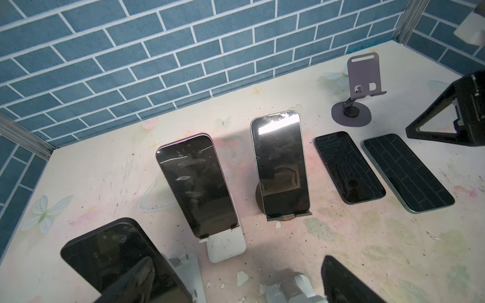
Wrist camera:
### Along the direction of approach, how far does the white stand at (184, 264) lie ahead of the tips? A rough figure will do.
5 in

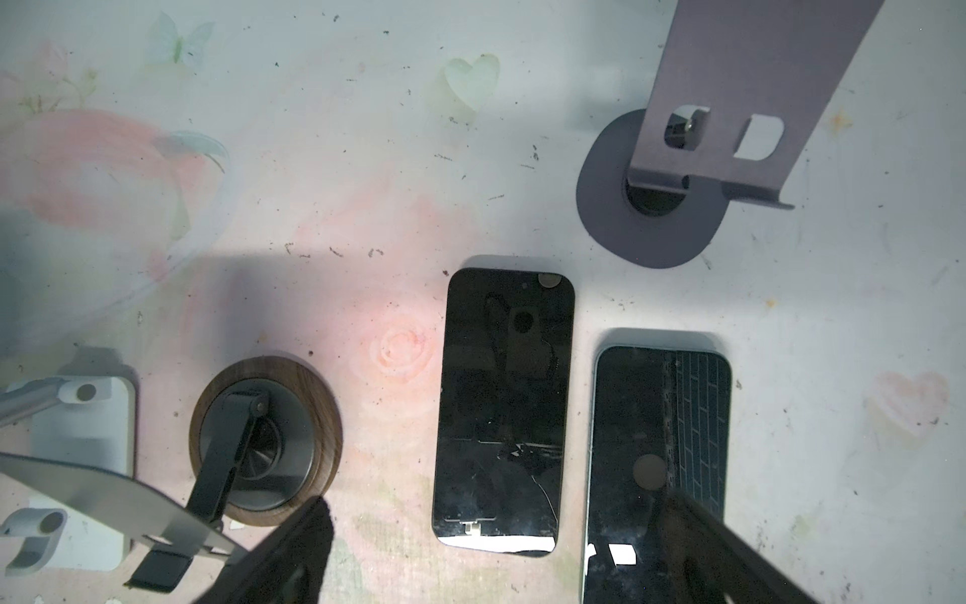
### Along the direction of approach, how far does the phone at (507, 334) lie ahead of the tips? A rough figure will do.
4 in

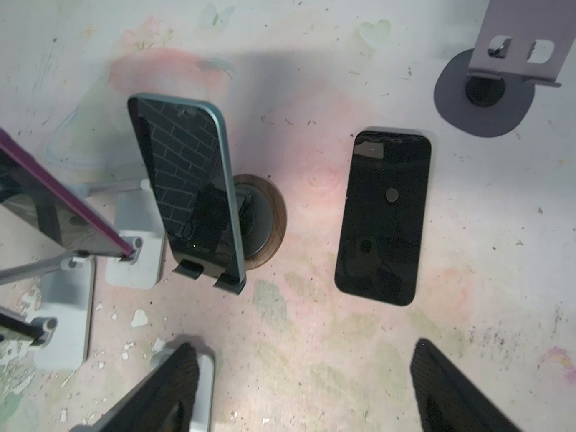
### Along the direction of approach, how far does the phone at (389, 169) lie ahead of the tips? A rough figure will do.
7 in

